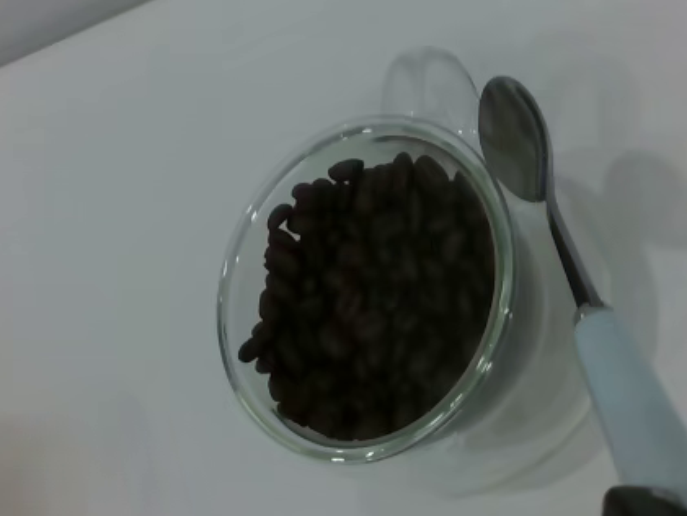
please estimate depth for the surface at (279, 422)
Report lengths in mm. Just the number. 248
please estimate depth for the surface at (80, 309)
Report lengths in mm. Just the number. 411
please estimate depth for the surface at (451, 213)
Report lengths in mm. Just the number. 245
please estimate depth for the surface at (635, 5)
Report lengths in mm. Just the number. 303
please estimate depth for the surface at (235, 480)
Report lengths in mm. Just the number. 343
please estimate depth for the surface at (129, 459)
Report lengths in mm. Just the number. 374
